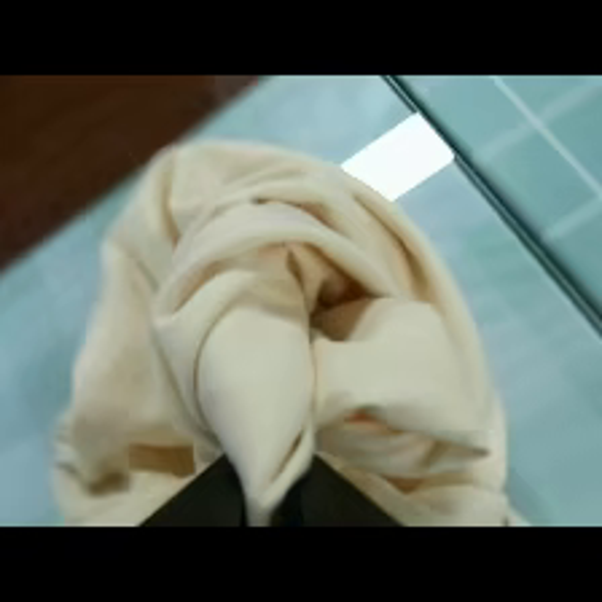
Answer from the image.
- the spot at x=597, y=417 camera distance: 259mm
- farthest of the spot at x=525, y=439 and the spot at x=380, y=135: The spot at x=380, y=135
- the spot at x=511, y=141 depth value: 301mm
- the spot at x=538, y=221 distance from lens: 288mm
